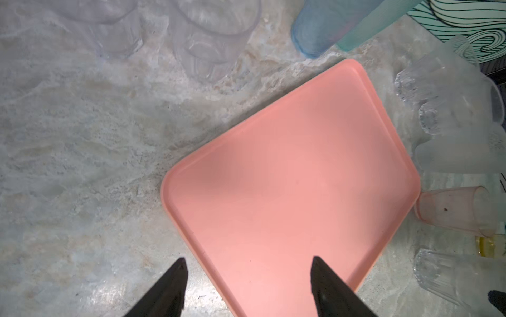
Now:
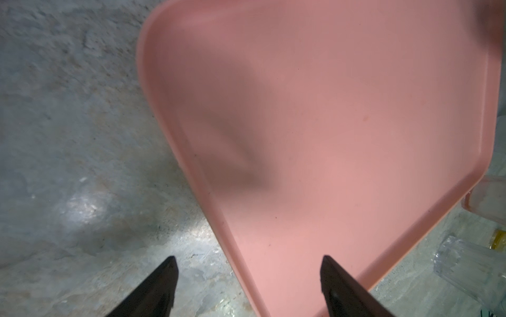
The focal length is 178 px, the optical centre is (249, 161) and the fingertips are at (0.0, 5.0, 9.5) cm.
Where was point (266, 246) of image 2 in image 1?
[247, 282]
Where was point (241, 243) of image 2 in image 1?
[229, 282]
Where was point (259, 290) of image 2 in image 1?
[247, 315]
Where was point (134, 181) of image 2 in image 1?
[161, 254]
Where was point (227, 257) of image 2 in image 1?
[221, 295]
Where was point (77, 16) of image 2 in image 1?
[134, 182]
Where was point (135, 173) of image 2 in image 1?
[162, 250]
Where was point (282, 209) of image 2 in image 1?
[253, 254]
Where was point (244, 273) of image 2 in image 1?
[234, 304]
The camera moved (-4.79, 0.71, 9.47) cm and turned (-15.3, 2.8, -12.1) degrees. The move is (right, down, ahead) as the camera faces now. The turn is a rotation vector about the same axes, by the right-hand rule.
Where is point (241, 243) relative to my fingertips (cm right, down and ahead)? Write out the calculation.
Match in image 1: (229, 282)
Lens distortion: small
Corrected for the turn = (229, 282) rotated by (15.3, -2.8, 12.1) degrees = (206, 216)
Shift in x = 206 - 241 = -35 px
Pixels from centre = 206 - 249 = -43 px
Depth = (focal length * move right - pixels from centre * move ahead) / shift = (178 * (-4.79) - (-43) * 9.47) / (-35) = (-852.62 - (-407.21)) / (-35) = -445.41 / (-35) = 12.7 cm
Right of the camera: about -0.6 cm
Down from the camera: about 5.4 cm
Offset = (right, down, depth) - fingertips = (-0.6, 5.4, 12.7) - (0.0, 5.0, 9.5) = (-0.6, 0.4, 3.2) cm
If I closed now, would that point be between the fingertips? no
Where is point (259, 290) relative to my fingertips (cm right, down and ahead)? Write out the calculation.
Match in image 1: (247, 315)
Lens distortion: small
Corrected for the turn = (247, 315) rotated by (15.3, -2.8, 12.1) degrees = (217, 243)
Shift in y = 243 - 290 = -47 px
Pixels from centre = 243 - 161 = 82 px
Depth = (focal length * move down - pixels from centre * move ahead) / shift = (178 * 0.71 - 82 * 9.47) / (-47) = (126.38 - 776.54) / (-47) = -650.16 / (-47) = 13.8 cm
Right of the camera: about 0.8 cm
Down from the camera: about 9.3 cm
Offset = (right, down, depth) - fingertips = (0.8, 9.3, 13.8) - (0.0, 5.0, 9.5) = (0.8, 4.3, 4.3) cm
If I closed now, would that point be between the fingertips? no
